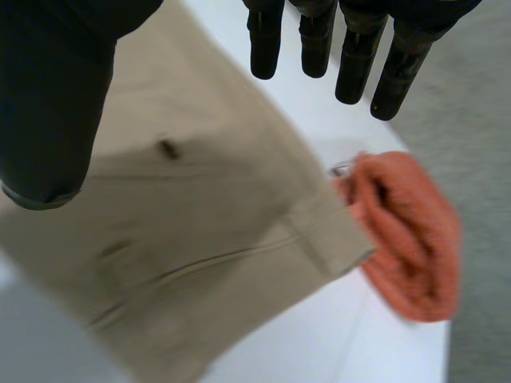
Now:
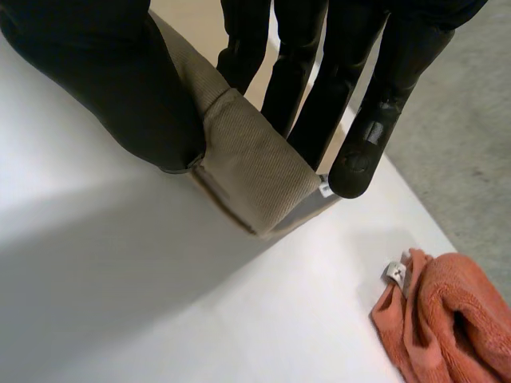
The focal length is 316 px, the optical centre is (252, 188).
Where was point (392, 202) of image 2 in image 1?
[350, 118]
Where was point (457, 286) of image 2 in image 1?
[376, 161]
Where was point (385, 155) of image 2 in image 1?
hidden
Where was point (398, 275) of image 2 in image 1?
[342, 168]
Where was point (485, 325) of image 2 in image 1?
[393, 185]
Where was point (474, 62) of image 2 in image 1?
out of view
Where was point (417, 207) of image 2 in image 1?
[377, 125]
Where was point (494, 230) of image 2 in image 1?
[445, 137]
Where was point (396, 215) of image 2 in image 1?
[353, 128]
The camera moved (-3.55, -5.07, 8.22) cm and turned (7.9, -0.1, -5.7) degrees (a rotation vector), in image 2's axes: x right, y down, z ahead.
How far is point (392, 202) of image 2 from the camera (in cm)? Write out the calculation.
Same point in image 1: (350, 118)
Lens distortion: small
With the camera's turn undone = (350, 118) rotated by (-7.9, 0.1, 5.7) degrees = (353, 172)
Disparity in x = 353 - 392 = -39 px
Pixels from centre = 353 - 252 = 101 px
Depth = (focal length * move right - pixels from centre * move ahead) / disparity = (316 * (-3.55) - 101 * 8.22) / (-39) = (-1121.8 - 830.22) / (-39) = -1952.02 / (-39) = 50.1 cm
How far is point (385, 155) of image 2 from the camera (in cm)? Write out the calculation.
Same point in image 1: hidden, so can't triangulate
Depth by eye ~ 62.6 cm
